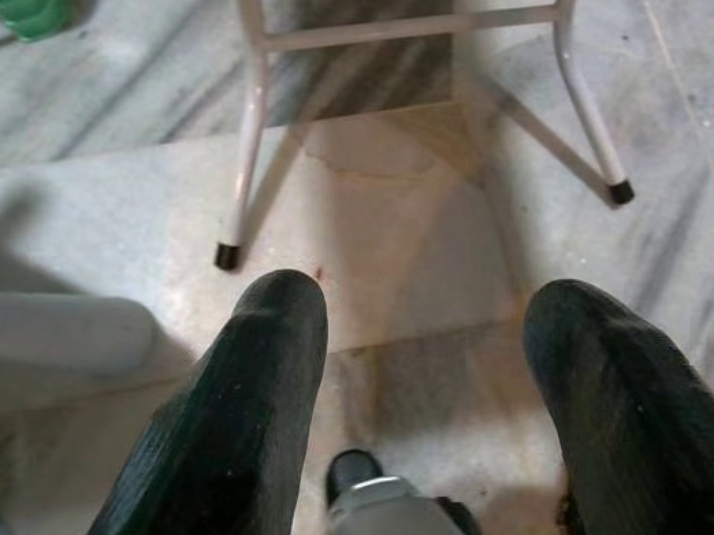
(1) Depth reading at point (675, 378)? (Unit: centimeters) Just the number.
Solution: 6.5
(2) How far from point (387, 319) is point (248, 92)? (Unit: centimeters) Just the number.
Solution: 30.9
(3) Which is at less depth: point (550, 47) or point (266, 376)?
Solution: point (266, 376)
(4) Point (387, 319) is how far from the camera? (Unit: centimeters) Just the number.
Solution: 68.0
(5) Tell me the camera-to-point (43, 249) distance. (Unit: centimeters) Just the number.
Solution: 68.3
